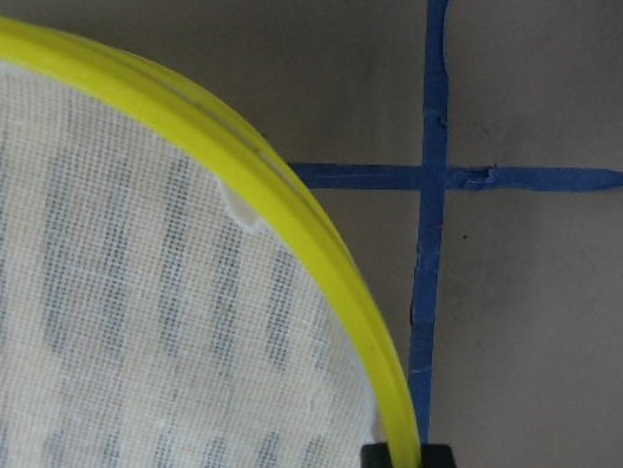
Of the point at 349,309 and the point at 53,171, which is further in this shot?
the point at 53,171

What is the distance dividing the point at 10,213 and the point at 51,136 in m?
0.03

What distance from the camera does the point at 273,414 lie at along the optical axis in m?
0.18

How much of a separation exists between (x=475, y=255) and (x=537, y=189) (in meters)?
0.04

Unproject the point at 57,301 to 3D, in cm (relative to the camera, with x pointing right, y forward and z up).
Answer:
(-6.9, 18.0, -1.8)

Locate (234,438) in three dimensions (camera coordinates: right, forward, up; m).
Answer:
(-0.022, 0.184, -0.059)

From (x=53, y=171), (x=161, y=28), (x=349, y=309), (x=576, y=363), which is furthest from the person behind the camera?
(x=576, y=363)

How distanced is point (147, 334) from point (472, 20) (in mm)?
168

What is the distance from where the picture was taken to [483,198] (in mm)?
260

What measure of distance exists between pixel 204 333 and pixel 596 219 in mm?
174

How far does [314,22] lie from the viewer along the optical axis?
0.25 m

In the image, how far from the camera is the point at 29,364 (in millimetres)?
184

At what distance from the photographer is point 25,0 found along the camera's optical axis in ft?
0.81

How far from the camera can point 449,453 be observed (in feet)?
0.48

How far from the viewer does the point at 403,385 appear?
13.7cm

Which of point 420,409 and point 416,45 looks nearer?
point 416,45

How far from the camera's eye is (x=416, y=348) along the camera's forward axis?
0.27 metres

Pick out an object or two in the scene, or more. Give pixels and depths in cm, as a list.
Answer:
- top tier (313, 254): 12.6 cm
